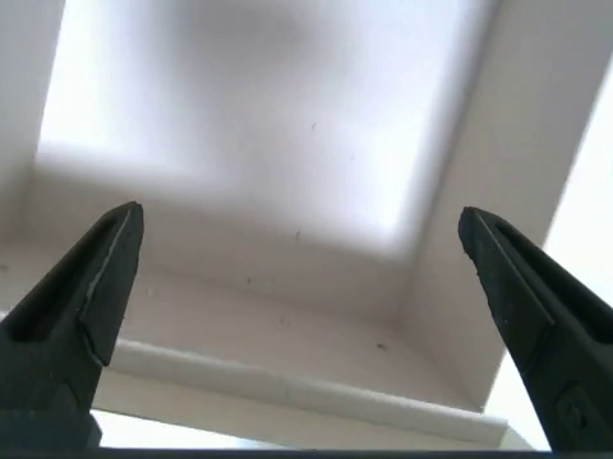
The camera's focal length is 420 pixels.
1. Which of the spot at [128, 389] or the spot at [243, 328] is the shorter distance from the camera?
The spot at [128, 389].
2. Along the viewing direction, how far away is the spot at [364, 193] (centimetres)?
Around 36.1 cm.
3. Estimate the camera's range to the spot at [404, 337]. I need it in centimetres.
Around 33.3 cm.
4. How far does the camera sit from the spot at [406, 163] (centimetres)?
Around 36.4 cm.
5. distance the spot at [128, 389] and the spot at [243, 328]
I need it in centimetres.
Around 9.0 cm.
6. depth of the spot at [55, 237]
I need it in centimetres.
Around 32.3 cm.
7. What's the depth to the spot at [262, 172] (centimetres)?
Around 34.6 cm.
